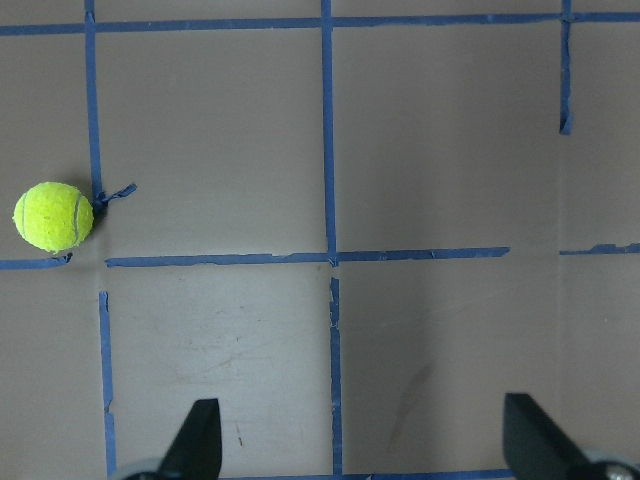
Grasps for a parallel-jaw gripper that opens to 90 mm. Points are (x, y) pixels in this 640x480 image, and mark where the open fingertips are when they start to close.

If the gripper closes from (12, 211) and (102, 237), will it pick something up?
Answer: Yes

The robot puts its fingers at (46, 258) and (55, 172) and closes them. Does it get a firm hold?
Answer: Yes

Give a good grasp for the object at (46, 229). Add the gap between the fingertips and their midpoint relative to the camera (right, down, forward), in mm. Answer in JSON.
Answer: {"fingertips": [[56, 172], [61, 261]], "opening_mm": 86, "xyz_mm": [-257, -21, 448]}

